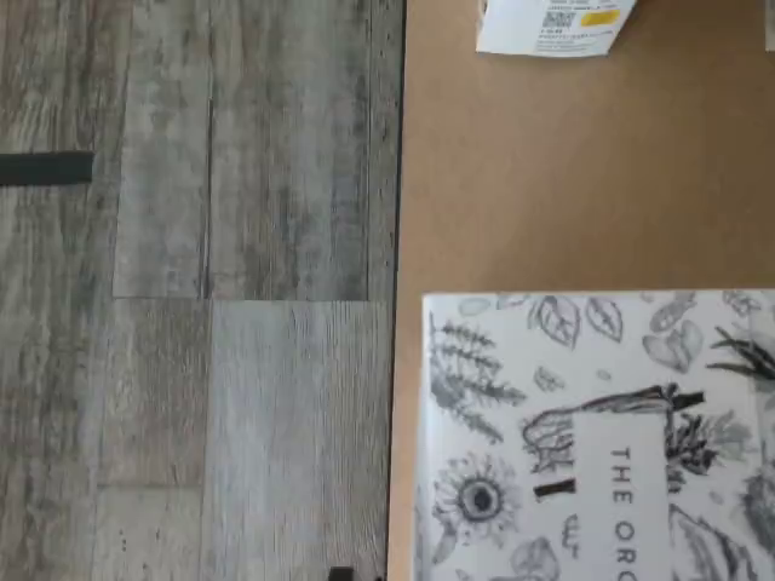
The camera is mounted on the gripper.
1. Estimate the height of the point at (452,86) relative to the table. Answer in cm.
0.0 centimetres
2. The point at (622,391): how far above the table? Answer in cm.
18.7 centimetres
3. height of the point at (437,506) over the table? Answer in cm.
18.3 centimetres
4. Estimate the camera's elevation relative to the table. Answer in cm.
31.1 centimetres
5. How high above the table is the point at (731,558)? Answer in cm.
18.9 centimetres
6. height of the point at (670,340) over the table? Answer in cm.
18.6 centimetres
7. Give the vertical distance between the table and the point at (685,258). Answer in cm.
0.0 centimetres
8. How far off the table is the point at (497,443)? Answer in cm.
18.5 centimetres
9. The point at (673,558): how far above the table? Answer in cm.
18.9 centimetres
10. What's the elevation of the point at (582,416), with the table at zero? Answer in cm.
18.6 centimetres
